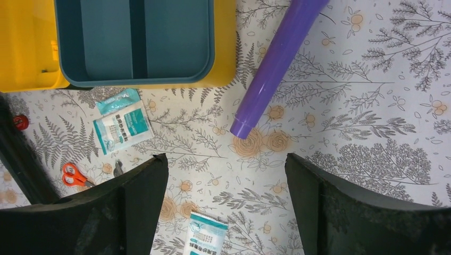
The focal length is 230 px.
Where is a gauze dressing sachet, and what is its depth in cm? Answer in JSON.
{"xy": [123, 127], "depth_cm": 35.9}
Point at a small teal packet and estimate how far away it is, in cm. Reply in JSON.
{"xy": [126, 98], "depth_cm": 35.2}
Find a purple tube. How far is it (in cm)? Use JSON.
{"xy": [301, 18], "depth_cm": 25.8}
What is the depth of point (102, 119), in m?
0.37
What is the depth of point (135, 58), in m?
0.22
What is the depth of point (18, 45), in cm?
30.9
